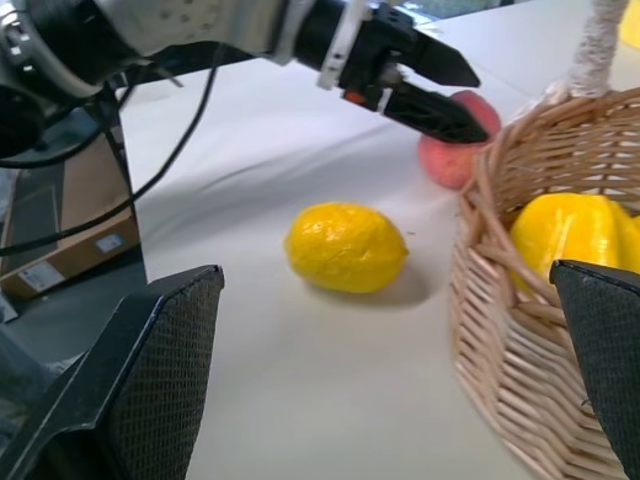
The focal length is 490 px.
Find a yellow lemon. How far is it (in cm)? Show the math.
Pixel: (344, 246)
Edges: (291, 229), (401, 266)
Apparent size = sqrt((401 - 291)^2 + (266 - 229)^2) = 116 px
Physical size ≈ 6.7 cm
Distance = focal length * physical size / apparent size = 490 * 6.7 / 116 = 28.3 cm
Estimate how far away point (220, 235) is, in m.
0.354
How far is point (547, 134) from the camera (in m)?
0.257
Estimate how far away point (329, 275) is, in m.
0.274
